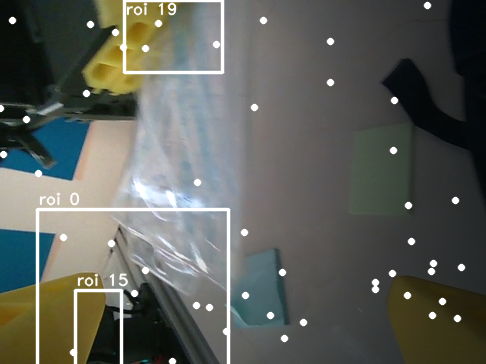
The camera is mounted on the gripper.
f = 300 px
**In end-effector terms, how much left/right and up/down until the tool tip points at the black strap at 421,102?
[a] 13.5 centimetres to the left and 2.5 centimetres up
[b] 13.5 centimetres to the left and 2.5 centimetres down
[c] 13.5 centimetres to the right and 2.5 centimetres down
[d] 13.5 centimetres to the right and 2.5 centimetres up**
d

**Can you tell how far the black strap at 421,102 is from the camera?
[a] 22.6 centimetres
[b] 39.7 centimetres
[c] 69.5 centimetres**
a

